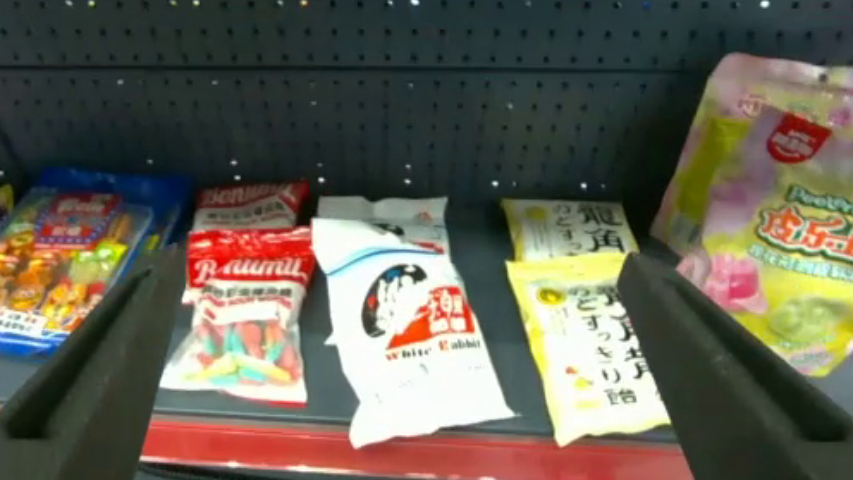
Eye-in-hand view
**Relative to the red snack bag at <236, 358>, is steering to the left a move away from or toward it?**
Toward

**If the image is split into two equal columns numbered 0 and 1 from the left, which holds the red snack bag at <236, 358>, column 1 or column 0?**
Column 0

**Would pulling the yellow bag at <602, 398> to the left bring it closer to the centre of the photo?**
Yes

